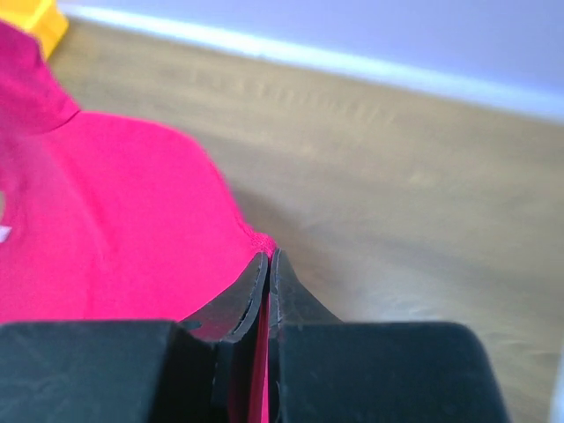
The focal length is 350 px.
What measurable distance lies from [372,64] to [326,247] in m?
0.281

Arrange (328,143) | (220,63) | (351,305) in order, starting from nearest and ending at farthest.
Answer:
(351,305)
(328,143)
(220,63)

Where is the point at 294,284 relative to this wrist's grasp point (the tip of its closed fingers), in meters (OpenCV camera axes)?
(0.009, 0.002, -0.045)

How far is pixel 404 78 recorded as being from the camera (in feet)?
1.611

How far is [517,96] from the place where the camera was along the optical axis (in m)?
0.450

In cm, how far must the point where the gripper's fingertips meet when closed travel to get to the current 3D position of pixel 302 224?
30.7

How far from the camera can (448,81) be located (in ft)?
1.564

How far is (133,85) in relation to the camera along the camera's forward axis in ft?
1.960

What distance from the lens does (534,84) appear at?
432 millimetres

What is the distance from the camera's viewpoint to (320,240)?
17.44 inches

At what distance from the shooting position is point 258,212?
1.551 feet

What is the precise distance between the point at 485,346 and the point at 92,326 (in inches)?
16.87

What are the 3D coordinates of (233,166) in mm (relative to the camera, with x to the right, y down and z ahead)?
(-73, -68, 504)

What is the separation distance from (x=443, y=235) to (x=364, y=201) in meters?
0.103

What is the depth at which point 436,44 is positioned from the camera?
43.9 cm

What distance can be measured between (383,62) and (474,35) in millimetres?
125

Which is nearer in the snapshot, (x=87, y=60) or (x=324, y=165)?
(x=324, y=165)

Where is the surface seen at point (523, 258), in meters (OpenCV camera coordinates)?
(0.269, 0.050, 0.387)

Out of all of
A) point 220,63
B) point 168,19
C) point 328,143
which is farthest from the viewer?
point 168,19

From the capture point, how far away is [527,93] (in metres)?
0.446

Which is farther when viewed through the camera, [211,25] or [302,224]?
[211,25]

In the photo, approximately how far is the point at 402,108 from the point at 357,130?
68 mm

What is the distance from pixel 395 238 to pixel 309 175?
5.46 inches

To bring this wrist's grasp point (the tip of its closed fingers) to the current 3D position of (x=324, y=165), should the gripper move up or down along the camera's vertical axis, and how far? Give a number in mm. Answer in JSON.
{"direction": "up", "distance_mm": 86}

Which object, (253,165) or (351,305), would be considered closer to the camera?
(351,305)

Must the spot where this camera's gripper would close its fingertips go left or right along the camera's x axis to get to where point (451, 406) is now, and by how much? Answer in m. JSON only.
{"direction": "right", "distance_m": 0.019}

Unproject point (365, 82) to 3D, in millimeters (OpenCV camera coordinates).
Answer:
(118, -191, 503)
